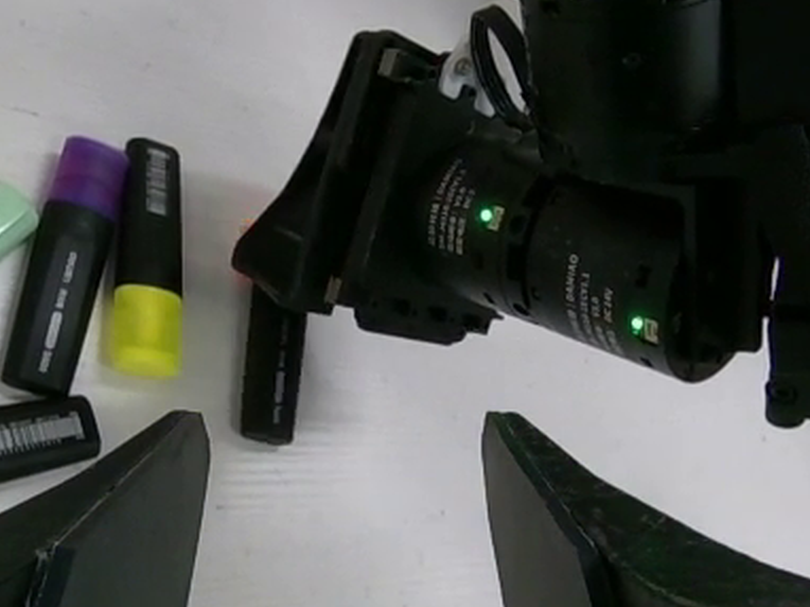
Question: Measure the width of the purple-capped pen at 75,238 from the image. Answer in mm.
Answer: around 25 millimetres

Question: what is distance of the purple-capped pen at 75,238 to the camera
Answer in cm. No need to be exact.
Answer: around 31 centimetres

